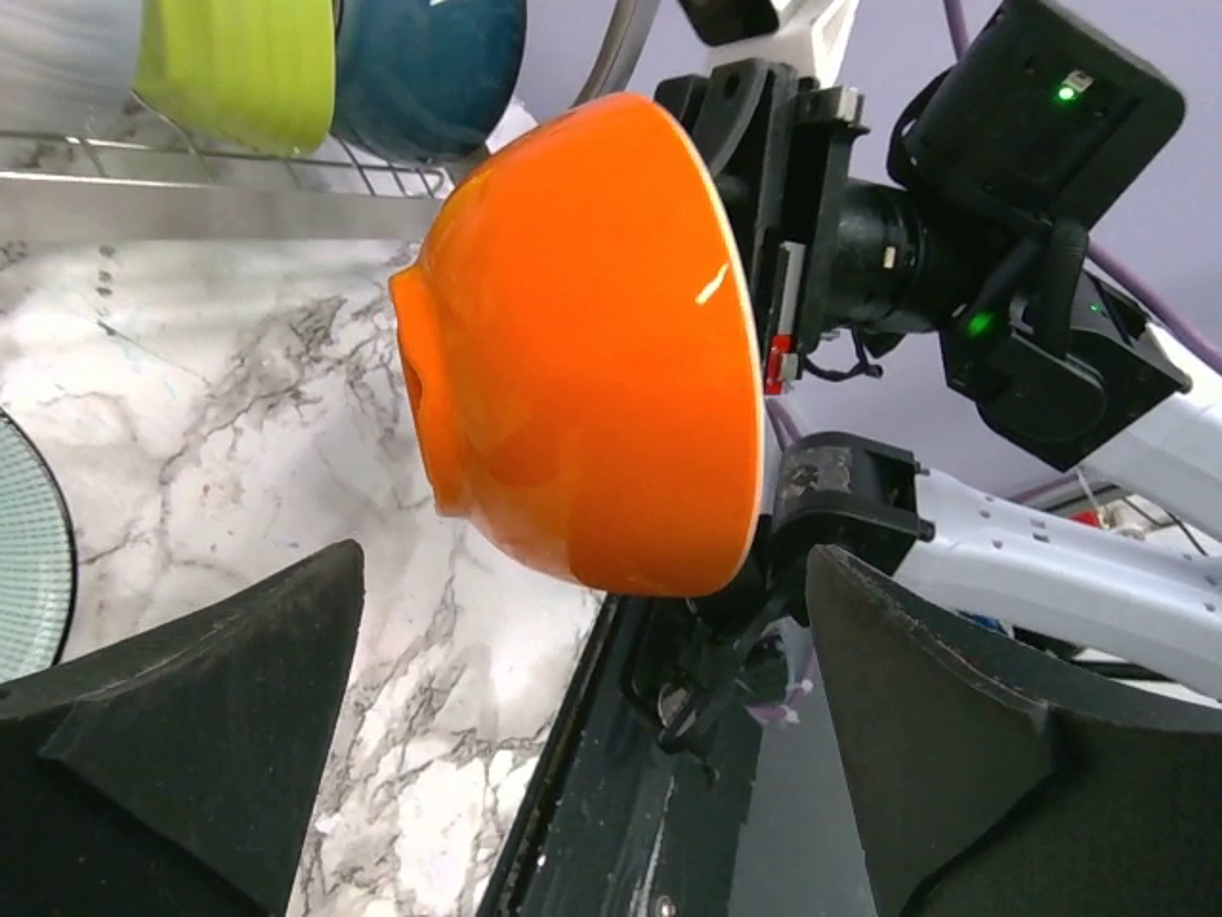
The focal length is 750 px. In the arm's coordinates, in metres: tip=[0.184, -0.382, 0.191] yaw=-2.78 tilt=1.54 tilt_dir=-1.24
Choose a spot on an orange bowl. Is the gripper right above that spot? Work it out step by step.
Orange bowl: at (579, 352)
Going straight down, the gripper lands at: (223, 755)
Gap right in the image ≈ -0.025 m (as if seen from straight overhead; perspective puts the point's pixel right of the landing spot)
Gap up in the image ≈ 0.024 m
Image right, in the arm's axes = (cos(yaw), sin(yaw)) = (cos(-2.78), sin(-2.78)) = (-0.935, -0.354)
Image up, in the arm's axes = (-sin(yaw), cos(yaw)) = (0.354, -0.935)
Move = gap right × image right + gap up × image up = -0.025 × (-0.935, -0.354) + 0.024 × (0.354, -0.935) = (0.032, -0.014) m
Target = tip + move = (0.184, -0.382) + (0.032, -0.014) = (0.216, -0.396) m
Distance to move = √(0.032² + (-0.014)²) = 0.035 m
Lined up (within 0.02 m)? 0.035 ≥ 0.02, so no
